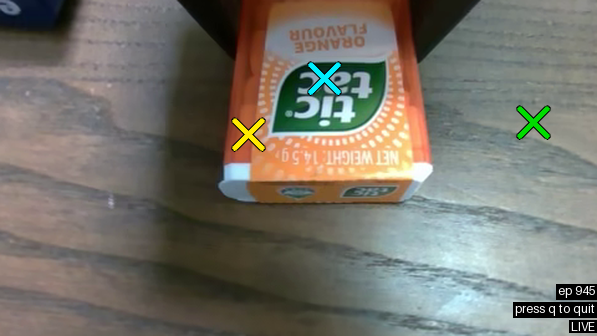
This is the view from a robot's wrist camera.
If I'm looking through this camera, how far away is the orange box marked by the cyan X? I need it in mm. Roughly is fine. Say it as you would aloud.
Seventy-five millimetres.
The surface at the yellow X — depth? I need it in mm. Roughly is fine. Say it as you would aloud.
Seventy-four millimetres.
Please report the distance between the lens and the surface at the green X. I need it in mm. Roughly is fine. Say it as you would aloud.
Eighty-nine millimetres.
